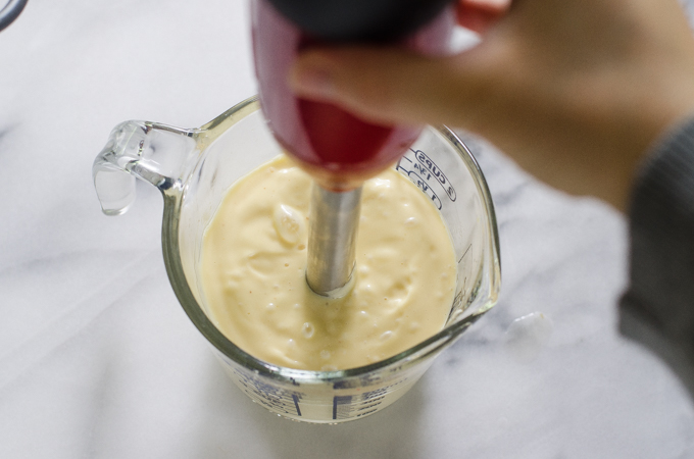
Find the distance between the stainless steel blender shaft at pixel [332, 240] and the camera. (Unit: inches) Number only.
14.1
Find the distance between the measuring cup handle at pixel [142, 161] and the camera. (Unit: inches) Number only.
14.7
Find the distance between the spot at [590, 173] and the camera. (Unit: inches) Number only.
11.2
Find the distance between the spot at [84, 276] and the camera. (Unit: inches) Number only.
17.0
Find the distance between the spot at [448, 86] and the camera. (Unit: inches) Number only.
10.9
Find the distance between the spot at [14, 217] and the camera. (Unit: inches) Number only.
17.5
